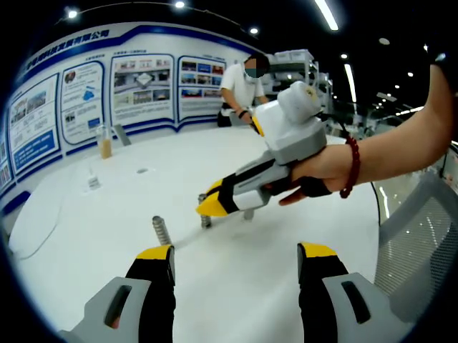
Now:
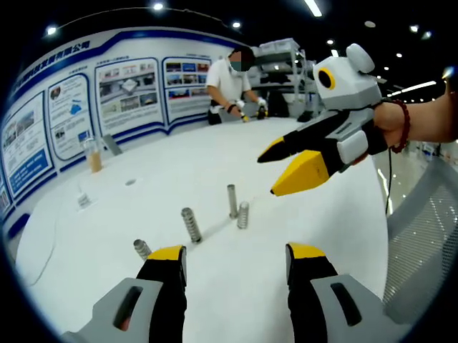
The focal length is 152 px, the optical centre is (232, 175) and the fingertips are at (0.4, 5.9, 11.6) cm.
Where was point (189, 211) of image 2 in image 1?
[205, 197]
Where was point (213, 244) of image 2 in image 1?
[218, 234]
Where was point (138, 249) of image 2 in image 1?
[155, 224]
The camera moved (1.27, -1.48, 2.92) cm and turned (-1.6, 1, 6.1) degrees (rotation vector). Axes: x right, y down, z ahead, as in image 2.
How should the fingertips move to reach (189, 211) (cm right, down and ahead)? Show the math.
In image 1: (205, 197)
Lens distortion: small
Corrected for the turn = (205, 197) rotated by (1.6, -1, -6.1) degrees = (205, 196)
Parallax in x = 205 - 189 = 16 px
Pixels from centre = 205 - 232 = -27 px
Depth = (focal length * move right - pixels from centre * move ahead) / parallax = (152 * 1.27 - (-27) * 2.92) / 16 = (193.04 - (-78.84)) / 16 = 271.88 / 16 = 17.0 cm
Right of the camera ≈ -5.0 cm
Down from the camera ≈ 4.3 cm
Offset = (right, down, depth) - fingertips = (-5.0, 4.3, 17.0) - (0.4, 5.9, 11.6) = (-5.4, -1.6, 5.4) cm
Between the fingers? no
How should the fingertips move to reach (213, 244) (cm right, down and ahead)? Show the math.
In image 1: (218, 234)
Lens distortion: too large to triangulate
Estimated depth ≈ 19.3 cm
Right of the camera ≈ -2.6 cm
Down from the camera ≈ 9.6 cm
Offset = (right, down, depth) - fingertips = (-2.6, 9.6, 19.3) - (0.4, 5.9, 11.6) = (-3.0, 3.7, 7.7) cm
Between the fingers? no
